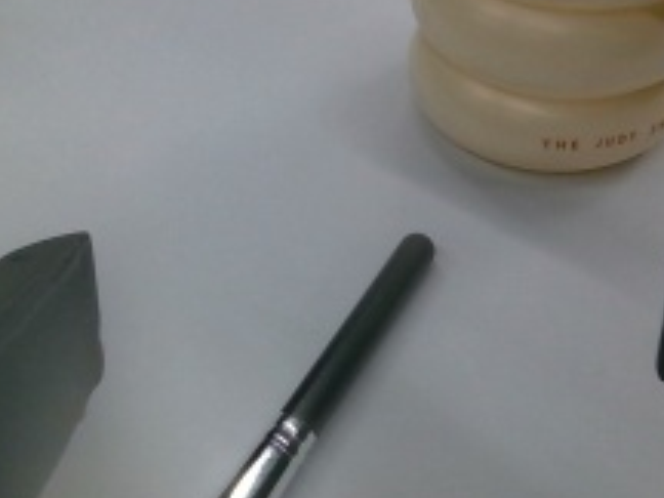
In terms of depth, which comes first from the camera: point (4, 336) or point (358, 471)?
Point (4, 336)
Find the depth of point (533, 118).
217 mm
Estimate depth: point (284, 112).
270 mm
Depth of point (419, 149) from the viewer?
251 mm
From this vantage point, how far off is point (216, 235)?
230 mm
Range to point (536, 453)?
176 mm
